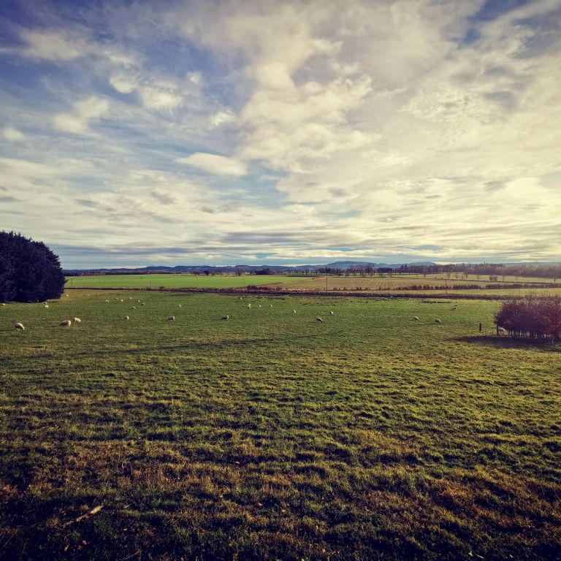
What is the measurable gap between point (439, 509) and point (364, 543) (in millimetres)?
1924

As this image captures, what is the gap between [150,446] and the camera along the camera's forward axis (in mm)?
8734

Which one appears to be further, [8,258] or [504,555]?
[8,258]

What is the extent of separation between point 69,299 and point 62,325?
1425 inches

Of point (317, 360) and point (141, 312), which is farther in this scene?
point (141, 312)

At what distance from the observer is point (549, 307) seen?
24.0m

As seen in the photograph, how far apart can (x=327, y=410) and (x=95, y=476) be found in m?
7.22

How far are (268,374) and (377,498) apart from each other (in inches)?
353

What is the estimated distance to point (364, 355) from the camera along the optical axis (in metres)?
19.2

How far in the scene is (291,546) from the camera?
5.60 meters

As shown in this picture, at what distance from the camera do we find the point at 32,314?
3681 centimetres

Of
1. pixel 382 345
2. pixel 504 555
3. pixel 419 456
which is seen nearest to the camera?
pixel 504 555

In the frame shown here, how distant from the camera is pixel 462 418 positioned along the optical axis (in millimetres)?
10547

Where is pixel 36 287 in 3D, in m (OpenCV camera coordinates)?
(-45.32, 1.29, 57.56)

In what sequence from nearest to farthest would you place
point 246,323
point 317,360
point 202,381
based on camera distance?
point 202,381, point 317,360, point 246,323

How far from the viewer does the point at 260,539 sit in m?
5.71

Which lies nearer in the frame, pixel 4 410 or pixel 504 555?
pixel 504 555

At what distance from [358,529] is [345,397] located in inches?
260

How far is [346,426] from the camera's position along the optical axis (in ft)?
32.8

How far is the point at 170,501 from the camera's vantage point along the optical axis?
661 centimetres

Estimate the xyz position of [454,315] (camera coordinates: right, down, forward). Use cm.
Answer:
(2074, 422, 3694)

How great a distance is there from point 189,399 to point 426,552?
9.09 meters

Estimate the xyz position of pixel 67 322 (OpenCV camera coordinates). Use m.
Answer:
(-19.82, 3.91, 28.89)
